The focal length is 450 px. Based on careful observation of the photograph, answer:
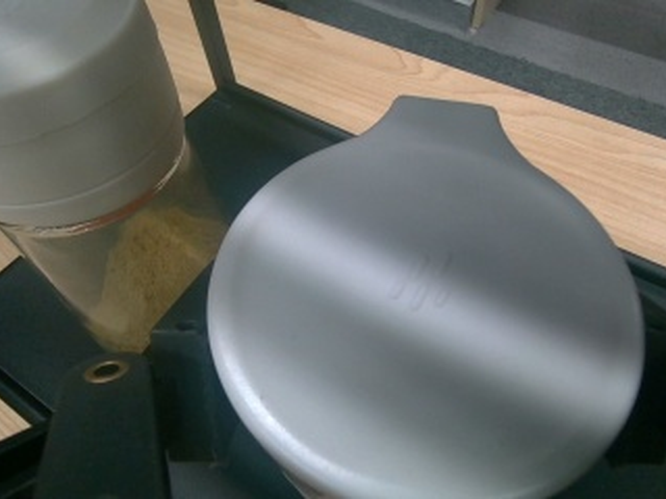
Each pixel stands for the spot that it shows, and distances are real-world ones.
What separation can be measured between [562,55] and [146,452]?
1697 mm

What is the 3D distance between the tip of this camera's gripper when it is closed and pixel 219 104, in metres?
0.27

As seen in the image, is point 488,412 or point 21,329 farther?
point 21,329

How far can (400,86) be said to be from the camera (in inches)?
13.83

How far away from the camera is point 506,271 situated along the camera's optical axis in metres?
0.07

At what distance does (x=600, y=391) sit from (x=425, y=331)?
2.7 centimetres

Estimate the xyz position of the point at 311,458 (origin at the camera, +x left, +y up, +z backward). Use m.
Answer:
(0.003, -0.029, -0.062)

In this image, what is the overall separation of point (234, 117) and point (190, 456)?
0.29 meters

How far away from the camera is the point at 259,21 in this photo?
16.58 inches

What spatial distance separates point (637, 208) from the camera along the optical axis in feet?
0.87

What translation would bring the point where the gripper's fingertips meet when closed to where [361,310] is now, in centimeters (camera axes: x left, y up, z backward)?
(1.1, -0.3, 3.9)

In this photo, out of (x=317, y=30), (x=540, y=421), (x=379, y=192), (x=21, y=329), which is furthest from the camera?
(x=317, y=30)

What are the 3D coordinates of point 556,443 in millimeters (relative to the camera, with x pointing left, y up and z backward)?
(-31, -27, -61)

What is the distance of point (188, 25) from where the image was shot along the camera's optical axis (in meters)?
0.43

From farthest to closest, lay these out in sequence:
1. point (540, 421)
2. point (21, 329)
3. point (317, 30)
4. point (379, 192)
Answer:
point (317, 30), point (21, 329), point (379, 192), point (540, 421)

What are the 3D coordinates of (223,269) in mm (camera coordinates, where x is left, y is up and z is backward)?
(18, -3, -78)

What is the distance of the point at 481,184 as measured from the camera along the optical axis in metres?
0.08

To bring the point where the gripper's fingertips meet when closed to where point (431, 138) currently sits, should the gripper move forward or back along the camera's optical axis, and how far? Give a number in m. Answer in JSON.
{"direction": "back", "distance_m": 0.023}

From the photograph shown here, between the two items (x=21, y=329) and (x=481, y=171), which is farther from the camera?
(x=21, y=329)

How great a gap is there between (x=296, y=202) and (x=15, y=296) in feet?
0.83

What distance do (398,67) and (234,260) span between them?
0.33 metres

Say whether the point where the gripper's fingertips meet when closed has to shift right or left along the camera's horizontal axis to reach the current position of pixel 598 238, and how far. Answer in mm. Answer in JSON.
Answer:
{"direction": "right", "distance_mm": 30}

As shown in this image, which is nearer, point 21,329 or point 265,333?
point 265,333

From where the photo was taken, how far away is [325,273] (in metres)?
0.08

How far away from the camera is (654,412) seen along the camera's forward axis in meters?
0.07

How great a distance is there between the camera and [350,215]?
0.08m

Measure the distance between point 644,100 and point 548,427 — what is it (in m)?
1.57
